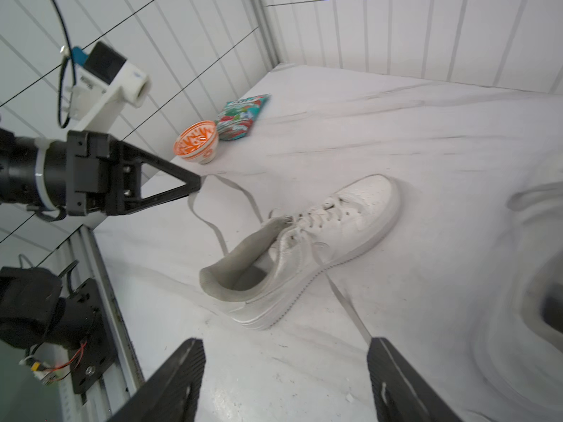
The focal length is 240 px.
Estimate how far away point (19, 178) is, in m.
0.198
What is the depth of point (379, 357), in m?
0.086
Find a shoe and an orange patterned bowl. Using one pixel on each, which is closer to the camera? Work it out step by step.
Shoe: at (277, 254), depth ≈ 26.5 cm
Orange patterned bowl: at (192, 138), depth ≈ 60.0 cm
Comparison: 26.5 < 60.0
Answer: shoe
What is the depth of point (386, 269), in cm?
31.2
